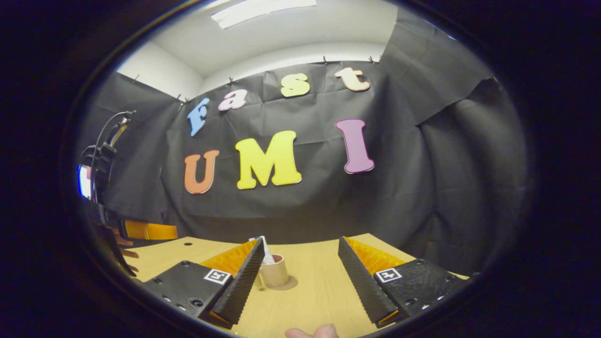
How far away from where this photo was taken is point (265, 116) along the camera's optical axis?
33.97 inches

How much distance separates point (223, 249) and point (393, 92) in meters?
1.462

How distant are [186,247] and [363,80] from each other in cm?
163.1

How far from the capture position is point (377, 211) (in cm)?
64.3

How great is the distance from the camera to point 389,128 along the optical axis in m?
0.690

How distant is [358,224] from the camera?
65.3 centimetres

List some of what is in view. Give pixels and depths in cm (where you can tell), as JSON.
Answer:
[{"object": "toothpaste", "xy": [267, 254]}, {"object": "round coaster", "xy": [288, 283], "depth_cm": 32.3}, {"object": "cup", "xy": [274, 272], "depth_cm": 31.1}]

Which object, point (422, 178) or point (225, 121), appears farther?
point (225, 121)

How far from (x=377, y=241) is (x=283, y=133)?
2.539 feet

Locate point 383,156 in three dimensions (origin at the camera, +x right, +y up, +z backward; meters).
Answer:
(0.405, 0.099, -0.674)

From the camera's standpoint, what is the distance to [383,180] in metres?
0.654

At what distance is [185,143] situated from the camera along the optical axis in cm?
94.5

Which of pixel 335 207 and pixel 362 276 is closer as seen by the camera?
pixel 362 276

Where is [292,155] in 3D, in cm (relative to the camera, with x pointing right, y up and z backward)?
(-4.9, 10.9, -76.1)

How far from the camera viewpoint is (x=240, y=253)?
10.8 cm

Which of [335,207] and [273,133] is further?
[273,133]

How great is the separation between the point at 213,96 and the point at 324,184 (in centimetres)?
127.5

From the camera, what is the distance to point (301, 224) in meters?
0.686
